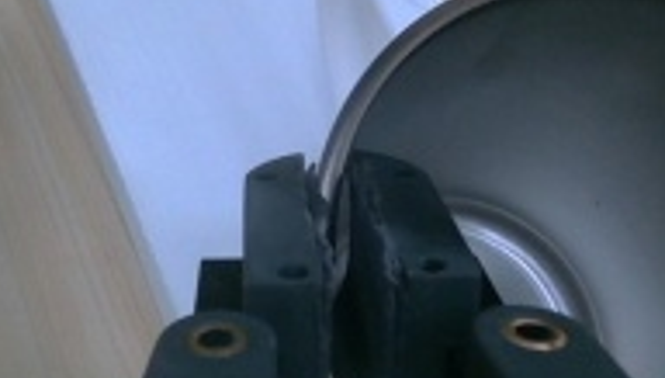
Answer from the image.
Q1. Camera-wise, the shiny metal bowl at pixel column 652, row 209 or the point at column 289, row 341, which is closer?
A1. the point at column 289, row 341

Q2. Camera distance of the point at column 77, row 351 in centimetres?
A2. about 18.5 centimetres

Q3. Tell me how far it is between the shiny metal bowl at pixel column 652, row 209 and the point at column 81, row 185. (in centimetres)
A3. about 14.5 centimetres

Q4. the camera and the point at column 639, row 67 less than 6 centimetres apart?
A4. no

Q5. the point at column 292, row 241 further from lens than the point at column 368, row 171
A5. no

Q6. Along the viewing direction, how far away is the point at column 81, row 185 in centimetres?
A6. about 21.0 centimetres

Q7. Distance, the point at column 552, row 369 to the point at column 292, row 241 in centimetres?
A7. about 3.1 centimetres

